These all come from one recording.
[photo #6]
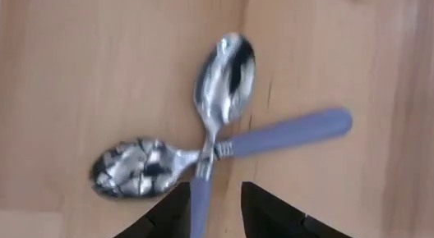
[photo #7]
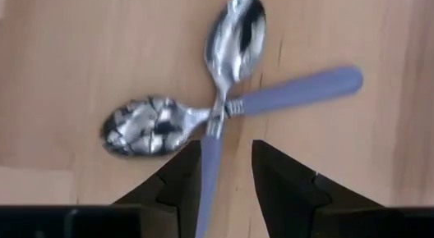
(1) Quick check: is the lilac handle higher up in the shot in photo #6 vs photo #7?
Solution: no
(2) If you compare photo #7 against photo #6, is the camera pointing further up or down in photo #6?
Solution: up
